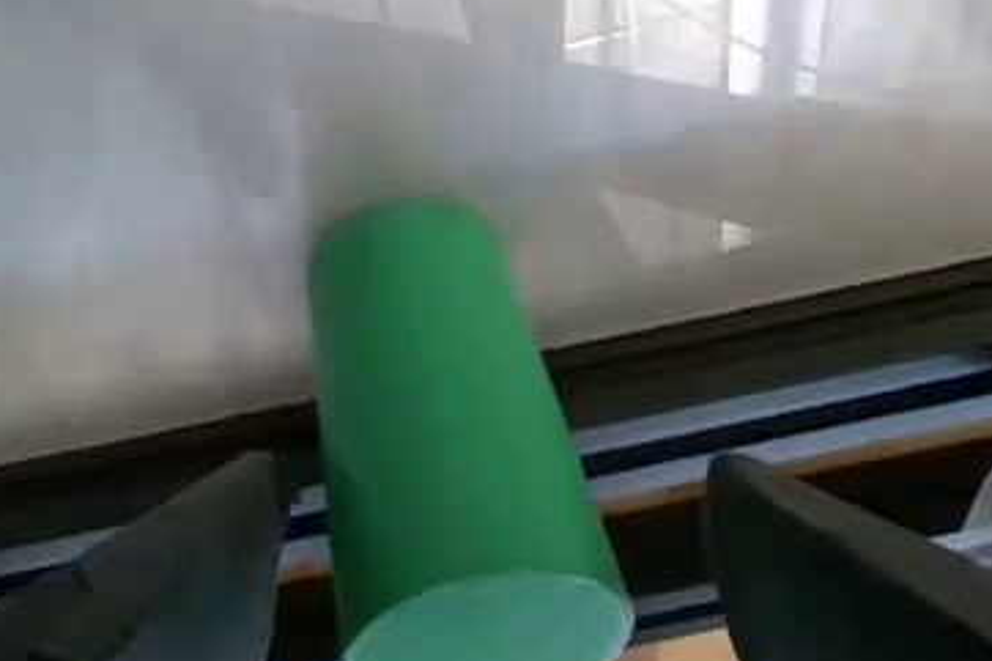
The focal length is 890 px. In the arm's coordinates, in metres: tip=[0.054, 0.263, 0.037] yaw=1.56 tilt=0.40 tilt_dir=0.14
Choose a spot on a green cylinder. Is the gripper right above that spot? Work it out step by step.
Green cylinder: at (437, 464)
Spot straight below the gripper: (506, 494)
Gap right in the picture: about -0.009 m
Gap up in the picture: about 0.009 m
Picture right, in the arm's axes = (cos(yaw), sin(yaw)) = (cos(1.56), sin(1.56)) = (0.011, 1.000)
Picture up, in the arm's axes = (-sin(yaw), cos(yaw)) = (-1.000, 0.011)
Move = gap right * picture right + gap up * picture up = -0.009 * (0.011, 1.000) + 0.009 * (-1.000, 0.011) = (-0.009, -0.009) m
New position = tip + move = (0.054, 0.263) + (-0.009, -0.009) = (0.045, 0.254) m
Distance to move = sqrt((-0.009)^2 + (-0.009)^2) = 0.013 m
Lined up (within 0.02 m)? 0.013 < 0.02, so yes
